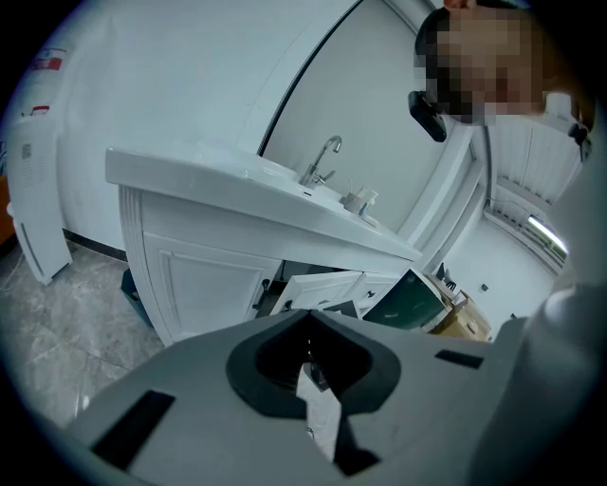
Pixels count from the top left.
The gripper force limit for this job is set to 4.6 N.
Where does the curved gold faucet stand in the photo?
The faucet is silver rather than gold, and it stands at the sink in front of the mirror.
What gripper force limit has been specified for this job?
The specified gripper force limit is 4.6 N.
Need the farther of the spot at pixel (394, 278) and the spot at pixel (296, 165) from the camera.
the spot at pixel (296, 165)
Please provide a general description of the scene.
The photo is a tilted, wide-angle view of a room with a sink counter, a mirror and a cabinet with a door standing open. Part of the gripper device fills the foreground, and a person whose face is pixelated appears at the upper right. Boxes are visible beyond the cabinet, and the floor is grey.
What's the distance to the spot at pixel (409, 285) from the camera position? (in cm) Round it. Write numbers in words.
seventy-seven centimetres
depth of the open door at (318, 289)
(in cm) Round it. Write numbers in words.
thirty-seven centimetres
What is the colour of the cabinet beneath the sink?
The cabinet beneath the sink is white.
